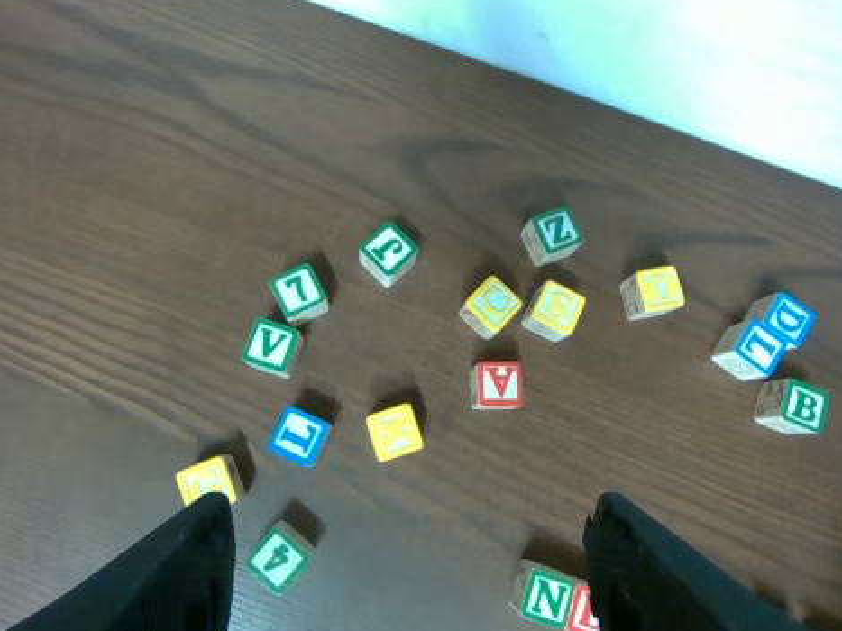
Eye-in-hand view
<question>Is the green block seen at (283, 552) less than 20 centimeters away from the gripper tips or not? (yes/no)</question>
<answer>no</answer>
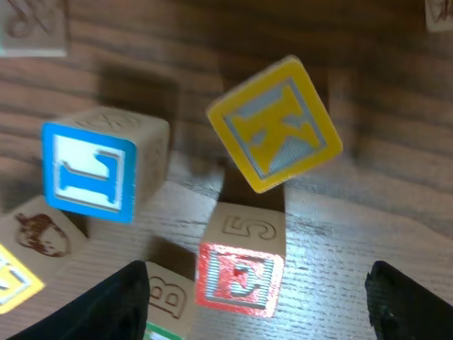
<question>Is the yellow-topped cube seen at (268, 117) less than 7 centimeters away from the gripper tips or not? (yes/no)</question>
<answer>yes</answer>
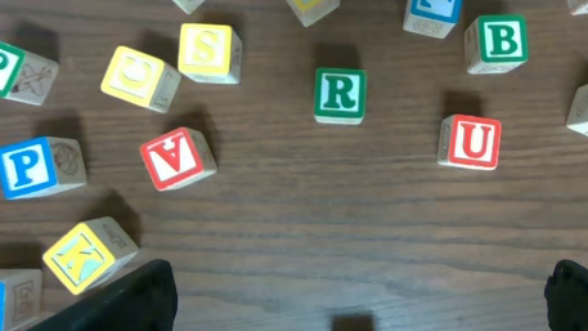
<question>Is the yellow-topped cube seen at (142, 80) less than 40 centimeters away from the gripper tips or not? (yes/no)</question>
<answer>yes</answer>
